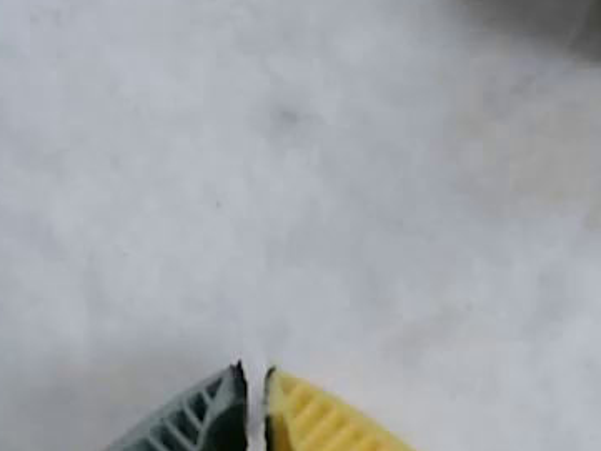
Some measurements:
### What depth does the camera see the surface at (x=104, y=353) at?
0.189 m

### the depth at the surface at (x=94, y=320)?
0.190 m

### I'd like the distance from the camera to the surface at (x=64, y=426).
0.187 m

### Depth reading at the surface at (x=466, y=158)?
0.190 m

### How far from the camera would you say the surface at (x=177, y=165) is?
0.194 m

